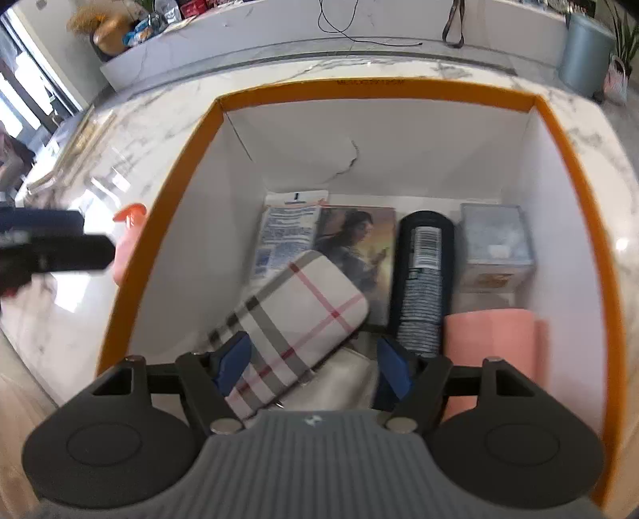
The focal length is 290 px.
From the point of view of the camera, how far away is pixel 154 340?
13.9 centimetres

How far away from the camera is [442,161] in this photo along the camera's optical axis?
19.1cm

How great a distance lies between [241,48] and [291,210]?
1763mm

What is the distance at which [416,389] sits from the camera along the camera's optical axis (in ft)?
0.23

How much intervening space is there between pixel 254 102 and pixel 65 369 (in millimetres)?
351

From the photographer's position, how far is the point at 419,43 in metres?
1.09

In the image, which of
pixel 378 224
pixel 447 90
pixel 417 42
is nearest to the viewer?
pixel 447 90

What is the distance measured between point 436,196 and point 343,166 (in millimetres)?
80

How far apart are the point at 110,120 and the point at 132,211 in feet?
1.39

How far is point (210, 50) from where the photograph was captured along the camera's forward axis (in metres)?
1.42

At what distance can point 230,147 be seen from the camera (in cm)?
19.6

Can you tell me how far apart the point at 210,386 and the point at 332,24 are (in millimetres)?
1688

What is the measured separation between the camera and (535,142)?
136 millimetres

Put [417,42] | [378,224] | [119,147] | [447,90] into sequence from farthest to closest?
[417,42] → [119,147] → [378,224] → [447,90]

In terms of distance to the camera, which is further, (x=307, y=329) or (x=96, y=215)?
(x=96, y=215)

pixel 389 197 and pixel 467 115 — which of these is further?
pixel 389 197

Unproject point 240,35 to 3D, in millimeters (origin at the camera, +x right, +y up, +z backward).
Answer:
(-427, 1349, -1303)

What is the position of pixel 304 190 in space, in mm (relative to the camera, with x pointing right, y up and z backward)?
(-8, 67, -251)

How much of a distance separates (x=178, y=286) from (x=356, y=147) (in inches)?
5.85

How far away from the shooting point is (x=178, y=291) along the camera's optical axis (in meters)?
0.16

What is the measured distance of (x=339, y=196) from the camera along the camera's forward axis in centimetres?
24.8

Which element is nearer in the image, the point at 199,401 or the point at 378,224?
the point at 199,401

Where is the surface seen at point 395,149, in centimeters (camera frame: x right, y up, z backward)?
(5.6, 8.3, -19.2)
